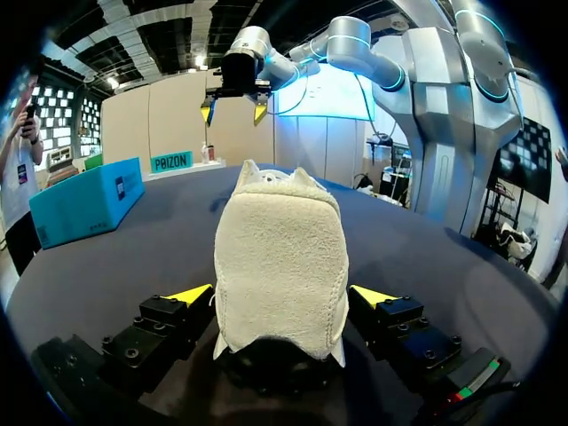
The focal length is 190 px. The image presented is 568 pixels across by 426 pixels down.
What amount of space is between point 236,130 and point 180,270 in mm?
2128

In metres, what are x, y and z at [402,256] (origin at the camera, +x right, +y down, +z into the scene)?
(0.167, 0.055, 0.219)

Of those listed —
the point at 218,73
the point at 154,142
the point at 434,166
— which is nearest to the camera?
the point at 218,73

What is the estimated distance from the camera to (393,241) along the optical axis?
258 millimetres

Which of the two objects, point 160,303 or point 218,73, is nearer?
point 160,303

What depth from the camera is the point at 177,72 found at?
3.03 meters

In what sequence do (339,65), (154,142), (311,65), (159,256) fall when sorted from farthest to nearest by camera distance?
1. (154,142)
2. (311,65)
3. (339,65)
4. (159,256)

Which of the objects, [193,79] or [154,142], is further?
[154,142]

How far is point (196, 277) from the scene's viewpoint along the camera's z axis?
0.19 m

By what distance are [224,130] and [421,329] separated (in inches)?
90.41

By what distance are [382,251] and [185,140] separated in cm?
237.4

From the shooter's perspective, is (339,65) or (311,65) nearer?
(339,65)

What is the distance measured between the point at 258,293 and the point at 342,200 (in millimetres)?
422

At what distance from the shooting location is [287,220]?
0.180ft

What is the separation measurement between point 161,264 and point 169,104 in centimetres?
240.7

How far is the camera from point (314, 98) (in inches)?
66.41

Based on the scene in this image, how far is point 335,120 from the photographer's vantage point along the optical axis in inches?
92.03

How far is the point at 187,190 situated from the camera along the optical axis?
553 millimetres

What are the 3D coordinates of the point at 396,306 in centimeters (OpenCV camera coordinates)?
(5.1, 4.0, 6.6)

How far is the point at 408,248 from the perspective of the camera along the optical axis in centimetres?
23.7

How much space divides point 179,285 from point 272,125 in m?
2.23

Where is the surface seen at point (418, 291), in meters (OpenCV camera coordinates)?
(0.151, 0.082, 0.156)

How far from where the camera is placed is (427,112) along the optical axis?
40.1 cm
